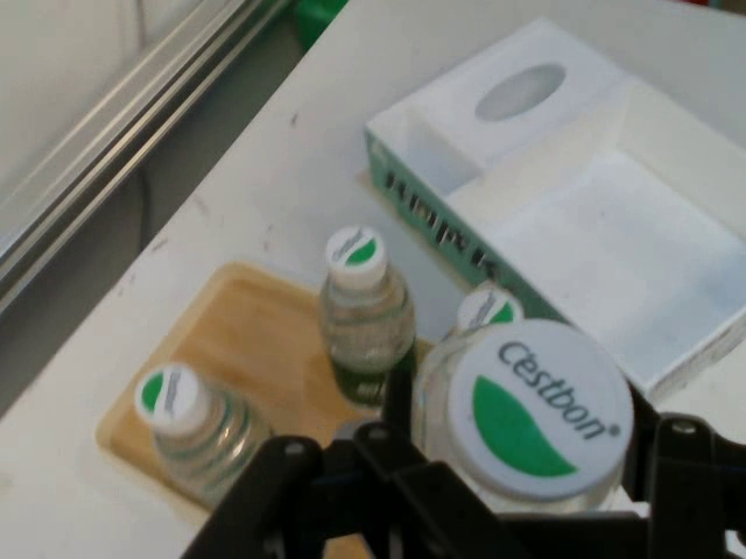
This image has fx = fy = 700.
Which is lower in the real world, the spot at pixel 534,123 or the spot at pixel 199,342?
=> spot at pixel 199,342
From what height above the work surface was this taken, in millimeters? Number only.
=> 487
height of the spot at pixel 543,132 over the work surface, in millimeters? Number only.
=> 76
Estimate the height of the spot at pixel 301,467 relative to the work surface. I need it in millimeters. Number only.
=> 366
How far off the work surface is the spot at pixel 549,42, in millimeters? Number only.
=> 78
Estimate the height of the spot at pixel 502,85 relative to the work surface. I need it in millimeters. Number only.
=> 71
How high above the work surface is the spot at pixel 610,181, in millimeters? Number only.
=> 0
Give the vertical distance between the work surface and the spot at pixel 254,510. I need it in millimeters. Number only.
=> 376
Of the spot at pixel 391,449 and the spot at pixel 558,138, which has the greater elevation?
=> spot at pixel 391,449
